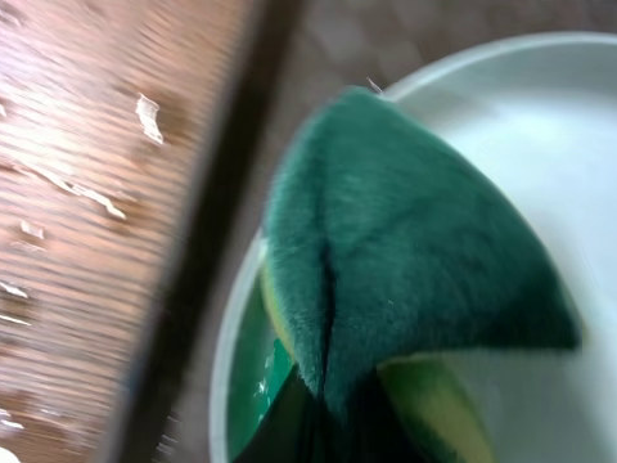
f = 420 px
The estimated depth of point (0, 32) from the camera is 12 cm.
The camera depth at point (527, 156) is 12 cm.
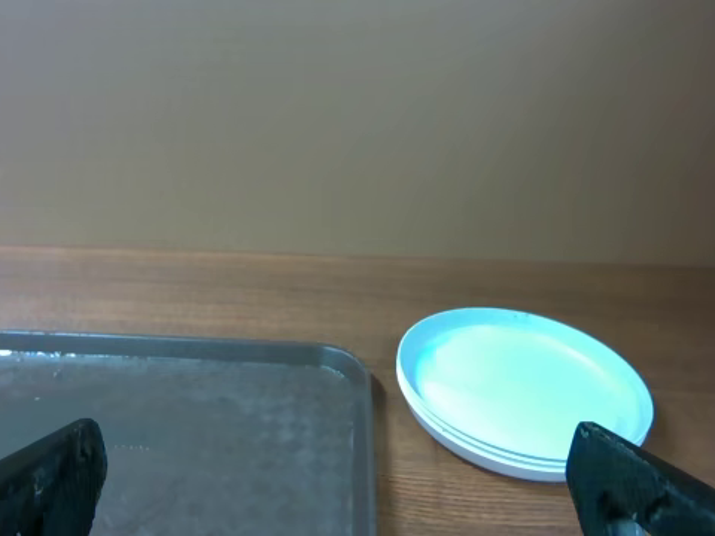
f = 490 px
The estimated depth of point (175, 96) from the camera is 54 cm.
The camera depth at point (674, 164) is 58 cm.
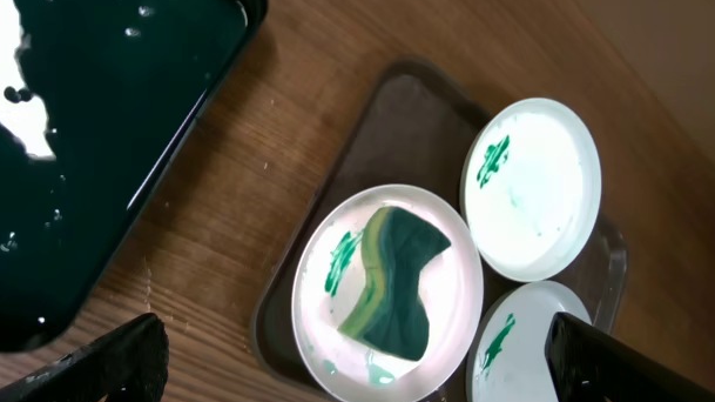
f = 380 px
The estimated depth of point (117, 352) from the camera is 8 cm.
The camera depth at point (36, 241) is 23 cm.
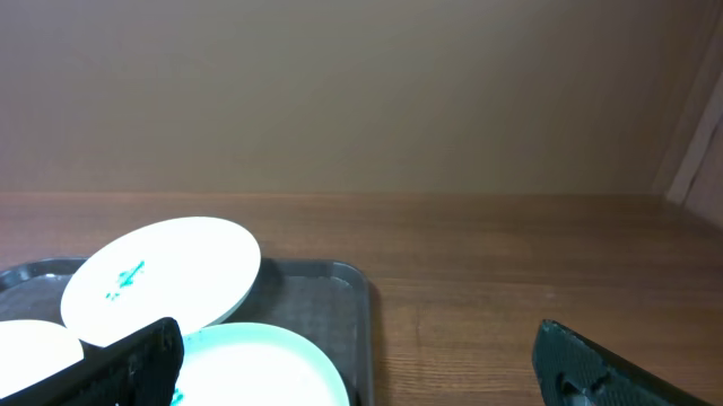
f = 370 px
The estimated depth of point (68, 334) from the camera is 30 cm.
The camera depth at point (389, 257) is 46 cm.
